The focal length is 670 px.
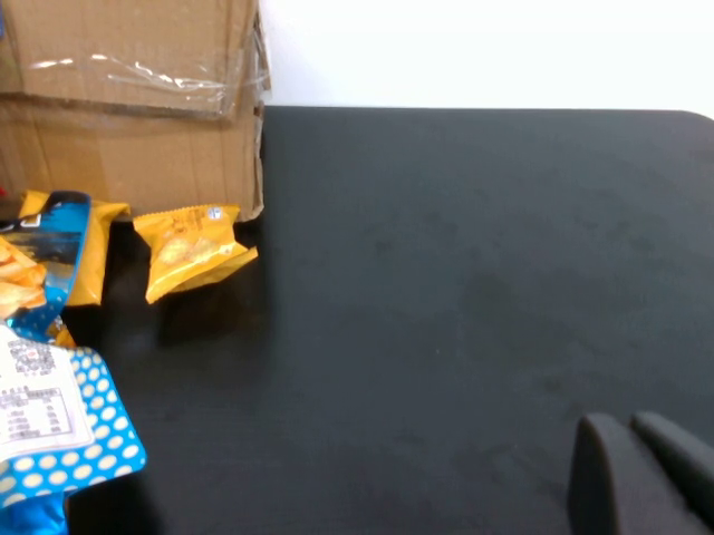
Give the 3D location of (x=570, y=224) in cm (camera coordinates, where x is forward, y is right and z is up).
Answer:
(53.3, 16.9, 4.5)

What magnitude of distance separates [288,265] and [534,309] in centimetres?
17.0

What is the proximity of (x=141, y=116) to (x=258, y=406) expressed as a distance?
19.0 centimetres

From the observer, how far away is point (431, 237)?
502 mm

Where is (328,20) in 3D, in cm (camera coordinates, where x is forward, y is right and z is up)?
(60.8, -2.4, 23.4)

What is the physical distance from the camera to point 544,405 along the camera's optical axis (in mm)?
397

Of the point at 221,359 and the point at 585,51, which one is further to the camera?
the point at 585,51

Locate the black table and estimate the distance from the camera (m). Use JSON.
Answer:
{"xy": [480, 256], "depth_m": 0.492}

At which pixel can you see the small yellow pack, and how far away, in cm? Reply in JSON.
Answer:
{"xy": [190, 247], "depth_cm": 43.0}

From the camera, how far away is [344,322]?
429mm

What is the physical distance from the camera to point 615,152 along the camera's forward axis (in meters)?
0.623

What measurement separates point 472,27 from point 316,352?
1.243ft

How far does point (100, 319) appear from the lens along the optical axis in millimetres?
410

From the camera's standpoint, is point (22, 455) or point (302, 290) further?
point (302, 290)

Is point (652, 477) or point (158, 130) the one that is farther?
point (158, 130)

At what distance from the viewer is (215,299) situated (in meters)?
0.433

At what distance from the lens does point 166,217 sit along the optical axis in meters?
0.464

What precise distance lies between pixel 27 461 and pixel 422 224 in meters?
0.320

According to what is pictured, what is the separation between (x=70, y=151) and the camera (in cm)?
43.0
